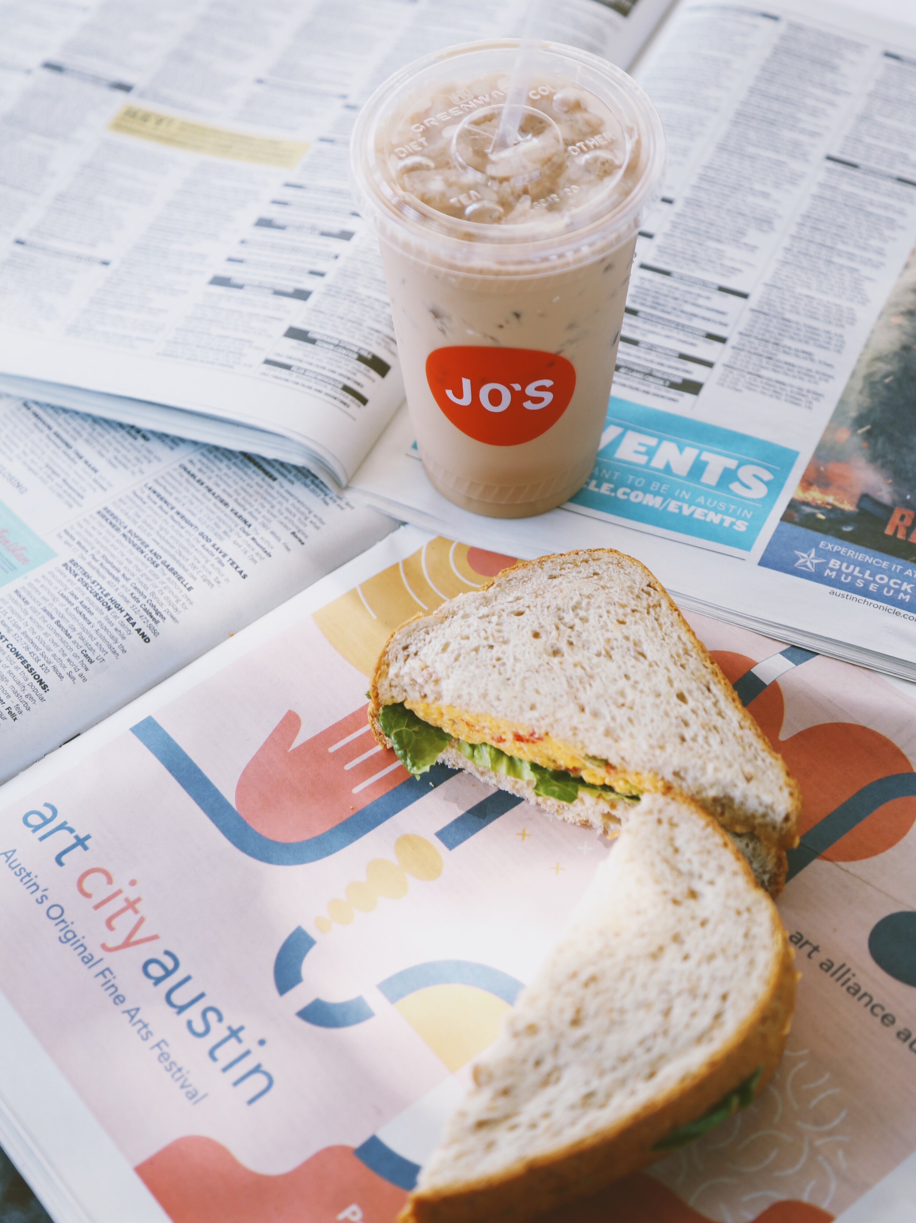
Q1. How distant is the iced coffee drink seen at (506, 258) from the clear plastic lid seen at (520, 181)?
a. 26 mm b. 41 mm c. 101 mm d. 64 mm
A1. a

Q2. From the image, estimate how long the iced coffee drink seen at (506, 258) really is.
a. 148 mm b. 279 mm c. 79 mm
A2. a

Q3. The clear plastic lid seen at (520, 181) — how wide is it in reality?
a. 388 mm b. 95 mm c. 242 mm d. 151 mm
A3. b

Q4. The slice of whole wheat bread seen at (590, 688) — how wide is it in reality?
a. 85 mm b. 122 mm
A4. a

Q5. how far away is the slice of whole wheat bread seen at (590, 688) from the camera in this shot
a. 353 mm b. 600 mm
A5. a

